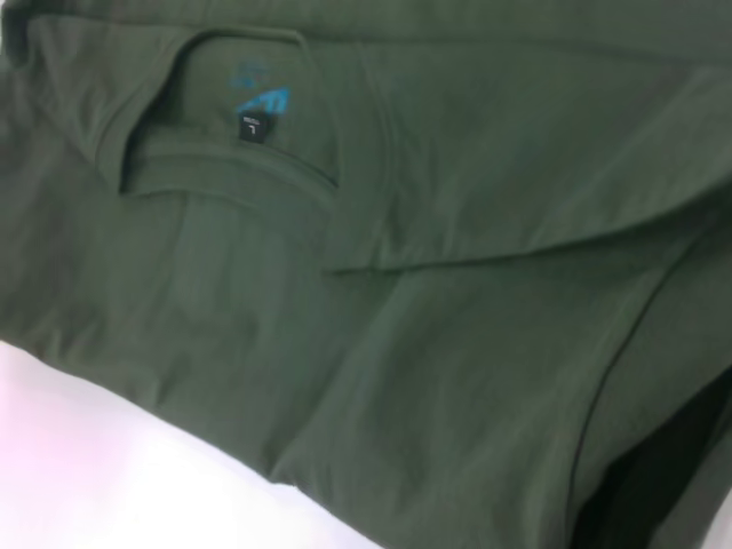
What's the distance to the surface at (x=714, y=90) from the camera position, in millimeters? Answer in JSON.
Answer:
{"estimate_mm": 227}
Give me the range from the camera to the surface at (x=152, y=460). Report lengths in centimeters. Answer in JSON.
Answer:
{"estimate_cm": 34.6}
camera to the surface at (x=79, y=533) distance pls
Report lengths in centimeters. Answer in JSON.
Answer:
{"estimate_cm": 36.9}
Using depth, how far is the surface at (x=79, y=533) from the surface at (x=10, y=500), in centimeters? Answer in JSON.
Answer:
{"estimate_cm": 7.2}
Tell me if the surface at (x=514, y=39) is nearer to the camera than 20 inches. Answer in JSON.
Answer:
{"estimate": true}
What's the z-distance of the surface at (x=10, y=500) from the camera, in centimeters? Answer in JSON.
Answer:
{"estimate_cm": 41.0}
